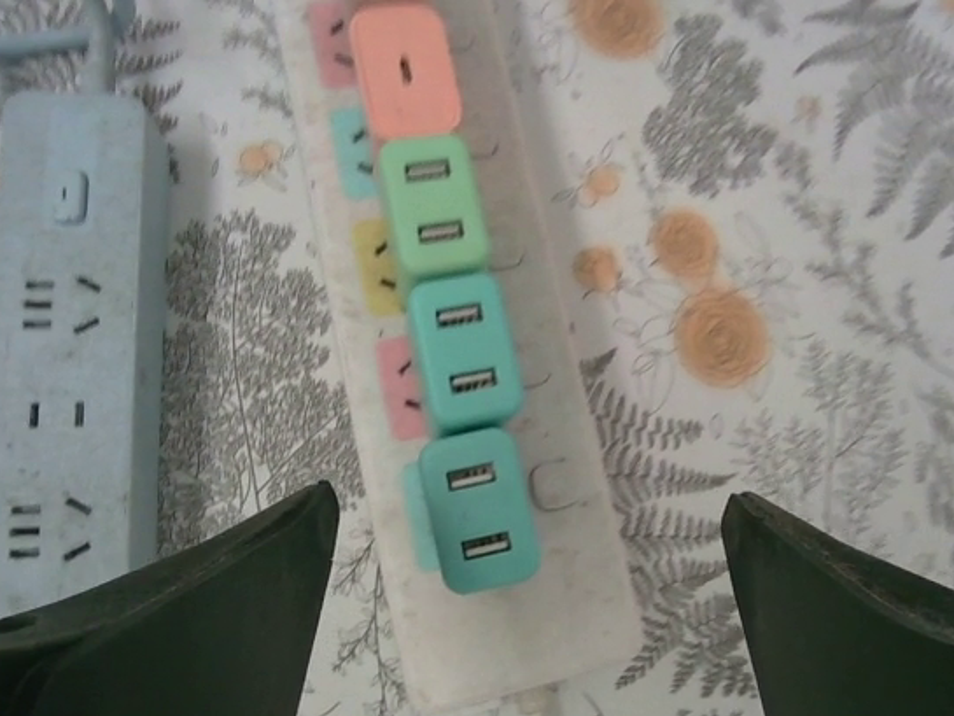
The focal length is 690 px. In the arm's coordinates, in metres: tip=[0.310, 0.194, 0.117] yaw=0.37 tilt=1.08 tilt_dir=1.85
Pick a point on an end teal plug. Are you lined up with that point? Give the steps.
End teal plug: pixel (473, 519)
Where the gripper would land if it went straight down: (511, 513)
Gap right in the picture ≈ -0.010 m
Gap up in the picture ≈ -0.001 m
Picture right, in the arm's axes = (cos(yaw), sin(yaw)) = (cos(0.37), sin(0.37)) = (0.932, 0.362)
Picture up, in the arm's axes = (-sin(yaw), cos(yaw)) = (-0.362, 0.932)
Move = gap right * picture right + gap up * picture up = -0.010 * (0.932, 0.362) + (-0.001) * (-0.362, 0.932) = (-0.009, -0.005) m
Target = tip + move = (0.310, 0.194) + (-0.009, -0.005) = (0.301, 0.189) m
Length of the move = sqrt((-0.009)^2 + (-0.005)^2) = 0.010 m
Lined up (within 0.02 m)? 0.010 < 0.02, so yes
